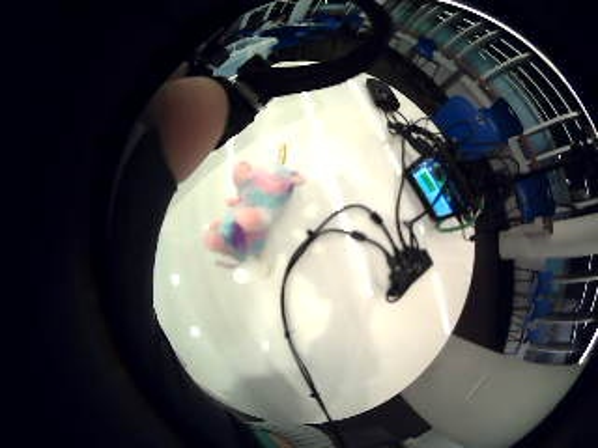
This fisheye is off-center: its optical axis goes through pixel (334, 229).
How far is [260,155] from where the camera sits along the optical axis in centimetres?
22.4

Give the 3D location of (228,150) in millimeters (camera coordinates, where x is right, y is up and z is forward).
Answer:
(-207, 155, 209)

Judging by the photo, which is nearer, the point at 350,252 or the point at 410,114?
the point at 350,252

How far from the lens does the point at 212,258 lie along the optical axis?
6.89 inches

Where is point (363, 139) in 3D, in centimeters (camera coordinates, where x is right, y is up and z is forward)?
(6.2, 19.3, 26.6)

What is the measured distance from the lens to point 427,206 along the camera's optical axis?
0.26m

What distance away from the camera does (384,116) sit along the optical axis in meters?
0.28

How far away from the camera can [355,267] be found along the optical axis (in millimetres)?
225

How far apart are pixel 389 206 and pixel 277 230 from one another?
0.20m

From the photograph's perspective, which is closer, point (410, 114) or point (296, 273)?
point (296, 273)

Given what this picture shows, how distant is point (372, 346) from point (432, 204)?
29.0 centimetres

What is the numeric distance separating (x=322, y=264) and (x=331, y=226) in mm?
62

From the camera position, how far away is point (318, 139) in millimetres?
249

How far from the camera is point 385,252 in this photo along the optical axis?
233mm

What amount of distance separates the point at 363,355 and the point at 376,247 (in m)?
0.21

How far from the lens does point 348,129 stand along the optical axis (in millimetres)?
263

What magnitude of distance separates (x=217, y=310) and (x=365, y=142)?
1.383 ft

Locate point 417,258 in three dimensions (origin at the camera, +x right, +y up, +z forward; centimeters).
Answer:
(15.3, -5.5, 23.4)

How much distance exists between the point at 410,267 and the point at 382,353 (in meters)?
0.18

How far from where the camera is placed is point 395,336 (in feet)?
0.70
